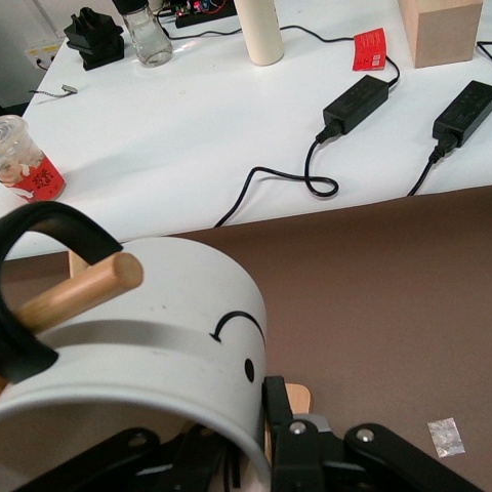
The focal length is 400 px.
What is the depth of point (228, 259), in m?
0.17
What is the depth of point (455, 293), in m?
0.43
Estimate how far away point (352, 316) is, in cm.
43.3
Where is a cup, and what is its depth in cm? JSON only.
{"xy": [13, 159], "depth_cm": 56.7}
